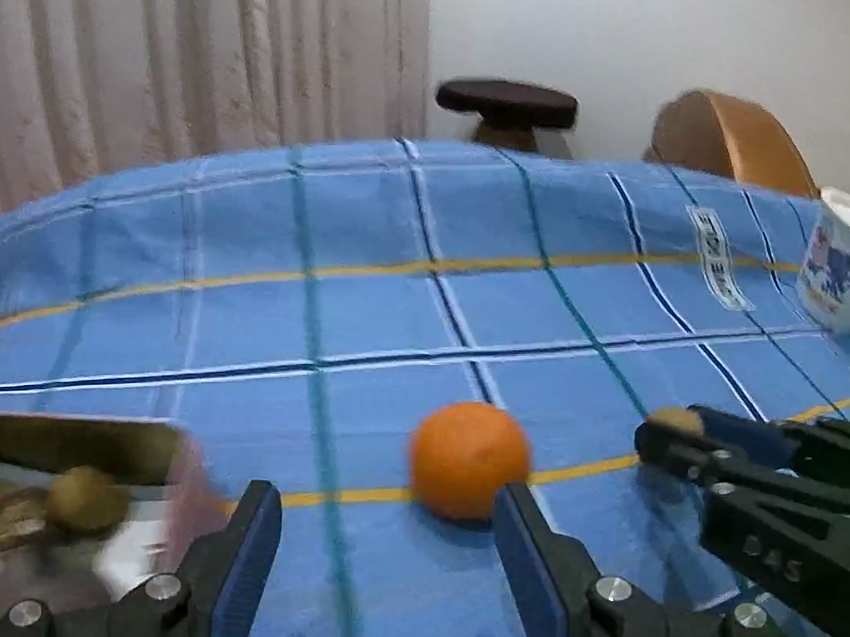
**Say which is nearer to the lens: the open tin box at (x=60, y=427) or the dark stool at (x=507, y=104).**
the open tin box

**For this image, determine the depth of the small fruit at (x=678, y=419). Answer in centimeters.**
17.6 centimeters

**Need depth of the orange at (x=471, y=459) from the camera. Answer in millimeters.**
162 millimeters

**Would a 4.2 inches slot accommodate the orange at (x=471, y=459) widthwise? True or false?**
true

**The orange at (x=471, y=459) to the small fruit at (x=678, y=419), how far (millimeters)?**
94 millimeters

